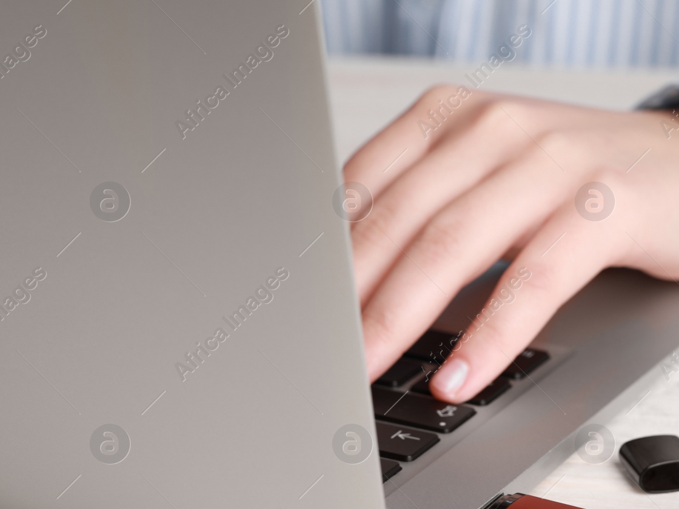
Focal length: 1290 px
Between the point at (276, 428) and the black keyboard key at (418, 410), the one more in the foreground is the point at (276, 428).
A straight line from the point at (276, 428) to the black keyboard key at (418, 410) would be 91 mm long.
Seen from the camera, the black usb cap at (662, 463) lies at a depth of 339 mm.
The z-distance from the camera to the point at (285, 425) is 273 mm.
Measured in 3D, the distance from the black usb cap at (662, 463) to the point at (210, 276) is 135 mm.
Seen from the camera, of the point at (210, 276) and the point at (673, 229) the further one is the point at (673, 229).
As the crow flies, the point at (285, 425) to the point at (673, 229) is 235 mm.
